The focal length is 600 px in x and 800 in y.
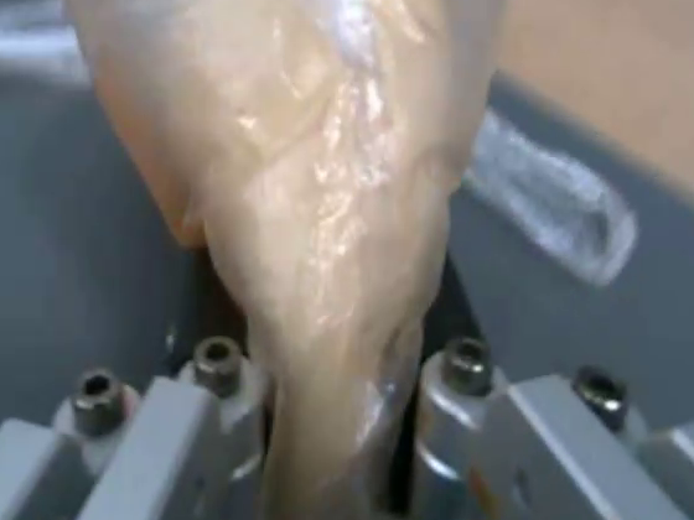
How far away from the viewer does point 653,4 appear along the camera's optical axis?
319 mm

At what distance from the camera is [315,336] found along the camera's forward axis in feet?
0.29

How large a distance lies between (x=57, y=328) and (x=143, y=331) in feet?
0.06

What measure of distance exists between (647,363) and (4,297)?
16.3 cm

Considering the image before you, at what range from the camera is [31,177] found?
0.460 feet

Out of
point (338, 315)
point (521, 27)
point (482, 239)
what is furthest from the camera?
point (521, 27)

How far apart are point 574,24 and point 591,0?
0.03 m

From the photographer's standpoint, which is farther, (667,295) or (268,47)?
(667,295)

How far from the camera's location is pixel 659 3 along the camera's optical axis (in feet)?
1.06

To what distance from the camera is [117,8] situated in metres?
0.10

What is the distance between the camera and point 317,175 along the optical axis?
9.2cm

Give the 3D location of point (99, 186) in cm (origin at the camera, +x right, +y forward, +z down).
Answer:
(-6.3, 14.5, -1.4)

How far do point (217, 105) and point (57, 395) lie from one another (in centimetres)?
5.8

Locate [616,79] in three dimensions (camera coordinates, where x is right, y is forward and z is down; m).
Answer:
(0.109, 0.262, -0.056)

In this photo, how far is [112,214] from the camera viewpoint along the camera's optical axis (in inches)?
5.57

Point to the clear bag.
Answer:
(304, 89)

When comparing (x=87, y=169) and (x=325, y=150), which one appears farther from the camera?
(x=87, y=169)

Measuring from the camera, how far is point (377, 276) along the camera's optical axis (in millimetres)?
91
